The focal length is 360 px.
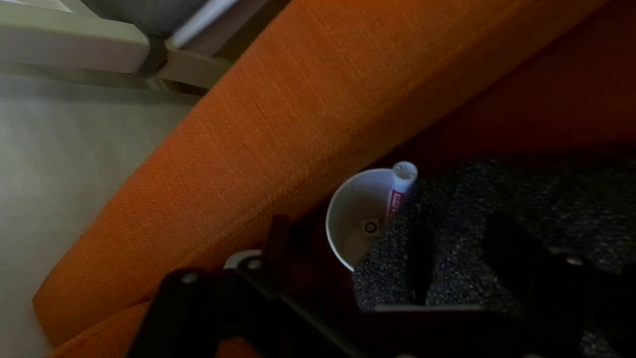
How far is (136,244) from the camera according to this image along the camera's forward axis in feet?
0.842

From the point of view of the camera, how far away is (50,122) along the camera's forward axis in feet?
1.552

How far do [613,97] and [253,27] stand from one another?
47.9 cm

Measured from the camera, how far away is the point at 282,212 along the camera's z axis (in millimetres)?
240

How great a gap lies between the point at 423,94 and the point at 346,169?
7.5cm

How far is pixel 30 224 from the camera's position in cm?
39.8

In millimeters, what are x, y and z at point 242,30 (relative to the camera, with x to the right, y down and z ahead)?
(-123, -241, 581)

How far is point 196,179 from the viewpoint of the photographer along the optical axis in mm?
223

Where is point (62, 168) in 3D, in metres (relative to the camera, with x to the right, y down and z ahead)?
(-0.320, -0.016, 0.455)

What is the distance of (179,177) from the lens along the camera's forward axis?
228mm

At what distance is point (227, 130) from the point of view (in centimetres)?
20.7

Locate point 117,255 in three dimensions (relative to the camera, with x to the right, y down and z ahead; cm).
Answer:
(-14.8, 5.5, 26.8)

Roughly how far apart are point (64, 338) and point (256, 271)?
1.059 feet

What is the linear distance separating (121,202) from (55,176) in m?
0.262

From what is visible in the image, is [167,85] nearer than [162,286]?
No

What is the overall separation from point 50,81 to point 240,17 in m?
0.274

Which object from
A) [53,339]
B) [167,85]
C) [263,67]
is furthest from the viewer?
[167,85]

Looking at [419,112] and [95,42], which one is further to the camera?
[95,42]

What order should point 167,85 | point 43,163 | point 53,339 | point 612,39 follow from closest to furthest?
point 612,39 < point 53,339 < point 43,163 < point 167,85

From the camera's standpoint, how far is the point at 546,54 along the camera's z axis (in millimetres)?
305

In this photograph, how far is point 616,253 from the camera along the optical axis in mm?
209

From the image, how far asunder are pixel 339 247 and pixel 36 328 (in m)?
0.313

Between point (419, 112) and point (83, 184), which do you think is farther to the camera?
point (83, 184)
